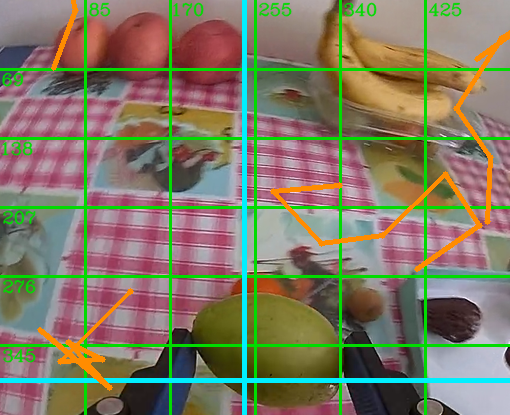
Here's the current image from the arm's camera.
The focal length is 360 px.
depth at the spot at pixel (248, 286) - 22.2 cm
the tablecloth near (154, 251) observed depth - 25.8 cm
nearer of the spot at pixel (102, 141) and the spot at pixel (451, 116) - the spot at pixel (102, 141)
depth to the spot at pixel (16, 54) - 39.9 cm
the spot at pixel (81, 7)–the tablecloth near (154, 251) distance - 36.6 cm
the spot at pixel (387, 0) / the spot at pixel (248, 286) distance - 39.8 cm
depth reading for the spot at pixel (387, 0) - 38.9 cm
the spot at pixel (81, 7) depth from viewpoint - 39.2 cm
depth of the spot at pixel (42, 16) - 39.0 cm
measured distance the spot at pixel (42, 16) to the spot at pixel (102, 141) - 27.2 cm
